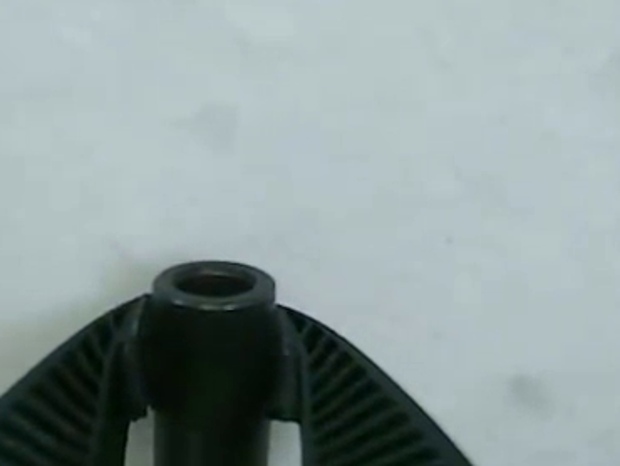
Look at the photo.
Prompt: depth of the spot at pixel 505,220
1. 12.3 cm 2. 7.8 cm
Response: 1. 12.3 cm

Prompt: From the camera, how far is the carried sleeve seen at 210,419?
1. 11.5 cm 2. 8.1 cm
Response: 1. 11.5 cm

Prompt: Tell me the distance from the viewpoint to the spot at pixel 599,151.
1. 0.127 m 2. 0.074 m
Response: 1. 0.127 m

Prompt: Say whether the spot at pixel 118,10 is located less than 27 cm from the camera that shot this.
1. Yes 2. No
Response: 1. Yes

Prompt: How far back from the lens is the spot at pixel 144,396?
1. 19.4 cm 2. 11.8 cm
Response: 2. 11.8 cm

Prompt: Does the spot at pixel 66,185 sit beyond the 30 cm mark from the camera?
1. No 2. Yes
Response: 1. No

